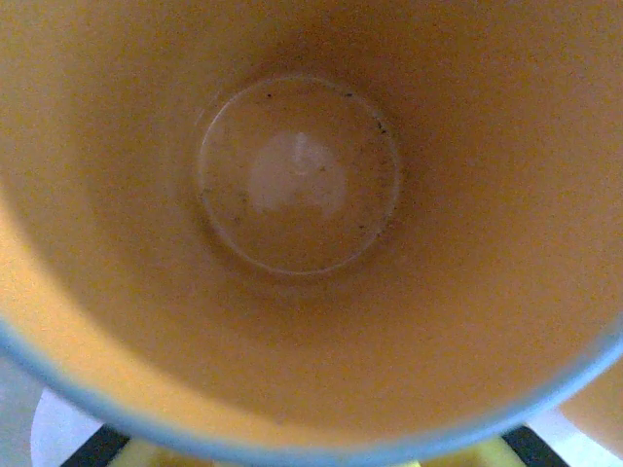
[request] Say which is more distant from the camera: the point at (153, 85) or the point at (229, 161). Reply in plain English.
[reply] Depth comparison of the point at (153, 85) and the point at (229, 161): the farther is the point at (229, 161).
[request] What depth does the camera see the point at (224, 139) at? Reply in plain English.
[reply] Seen from the camera, the point at (224, 139) lies at a depth of 14.2 cm.
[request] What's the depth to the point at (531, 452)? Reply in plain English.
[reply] In camera coordinates, the point at (531, 452) has a depth of 5.5 cm.
